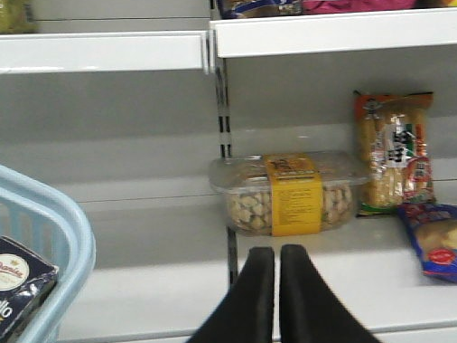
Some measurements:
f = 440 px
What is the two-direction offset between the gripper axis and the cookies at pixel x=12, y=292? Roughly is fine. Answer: Left by 15 cm and down by 8 cm.
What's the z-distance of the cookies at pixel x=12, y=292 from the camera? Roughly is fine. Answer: ~25 cm.
